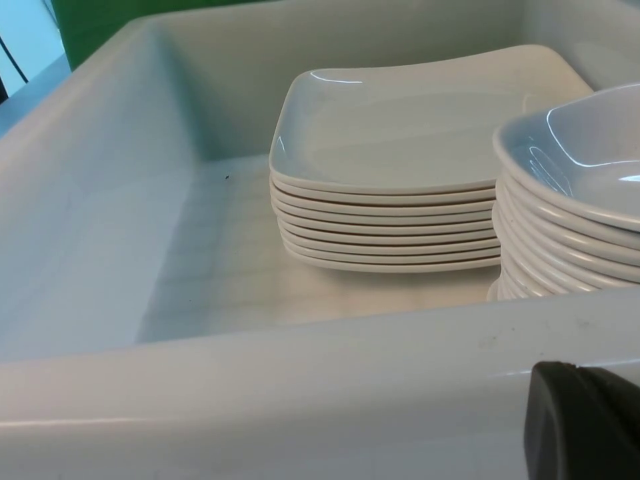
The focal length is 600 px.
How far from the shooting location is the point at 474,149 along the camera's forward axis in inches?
16.45

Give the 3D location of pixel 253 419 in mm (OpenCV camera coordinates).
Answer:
(-15, 41, 137)

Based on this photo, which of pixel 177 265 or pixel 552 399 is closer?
pixel 552 399

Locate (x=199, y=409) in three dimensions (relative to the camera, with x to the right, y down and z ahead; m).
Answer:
(-0.027, 0.039, 0.138)

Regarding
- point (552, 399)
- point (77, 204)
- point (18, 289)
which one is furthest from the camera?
point (77, 204)

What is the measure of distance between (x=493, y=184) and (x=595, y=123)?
0.080m

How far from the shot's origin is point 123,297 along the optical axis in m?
0.391

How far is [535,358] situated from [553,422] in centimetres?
4.8

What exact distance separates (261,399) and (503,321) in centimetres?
6.3

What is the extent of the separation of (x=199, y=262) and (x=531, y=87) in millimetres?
296

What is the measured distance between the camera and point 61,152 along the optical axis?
351mm

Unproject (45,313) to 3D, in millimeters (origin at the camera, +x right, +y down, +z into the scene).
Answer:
(-135, 36, 305)

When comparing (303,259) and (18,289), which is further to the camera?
(303,259)

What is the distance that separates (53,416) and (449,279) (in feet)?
0.949

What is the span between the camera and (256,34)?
1.841 feet

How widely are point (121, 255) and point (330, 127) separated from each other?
18.5 cm

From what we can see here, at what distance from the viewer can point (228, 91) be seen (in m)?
0.588

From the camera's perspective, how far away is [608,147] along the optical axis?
0.889 ft

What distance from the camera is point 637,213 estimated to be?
0.230 metres

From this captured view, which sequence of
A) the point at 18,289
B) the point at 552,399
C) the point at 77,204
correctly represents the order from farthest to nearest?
the point at 77,204 → the point at 18,289 → the point at 552,399

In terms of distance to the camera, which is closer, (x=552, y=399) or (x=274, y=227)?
(x=552, y=399)

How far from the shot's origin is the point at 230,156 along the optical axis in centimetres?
62.1

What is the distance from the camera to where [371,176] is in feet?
1.330
